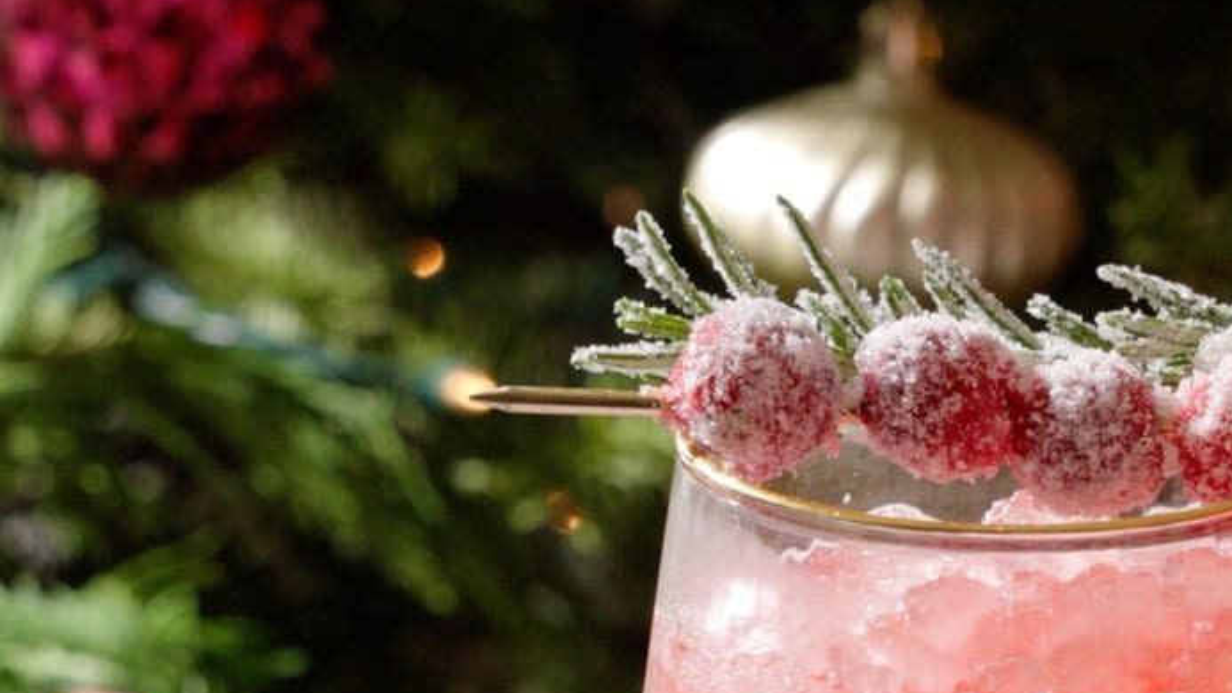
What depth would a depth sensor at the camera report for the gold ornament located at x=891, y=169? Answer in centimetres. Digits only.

90.1

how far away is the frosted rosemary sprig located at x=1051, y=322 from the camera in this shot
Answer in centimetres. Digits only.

55.5

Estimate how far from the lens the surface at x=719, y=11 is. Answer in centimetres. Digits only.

109.4

